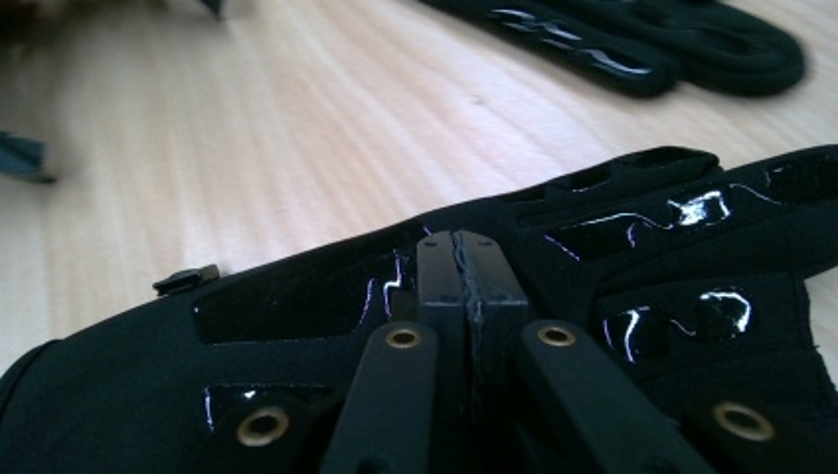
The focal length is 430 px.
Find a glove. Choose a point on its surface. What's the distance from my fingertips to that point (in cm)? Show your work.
Where the fingertips would meet: at (452, 261), depth ≈ 11.2 cm
Glove: at (665, 251), depth ≈ 9.4 cm
Forward = object depth - fingertip depth = 9.4 - 11.2 = -1.8 cm
Right of the fingertips ≈ 4.6 cm
Down from the fingertips ≈ -0.3 cm
Distance = √(forward² + right² + down²) = √((-1.8)² + 4.6² + (-0.3)²) = 4.9 cm
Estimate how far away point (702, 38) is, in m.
0.133
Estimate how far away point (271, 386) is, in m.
0.091
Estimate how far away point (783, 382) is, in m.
0.081
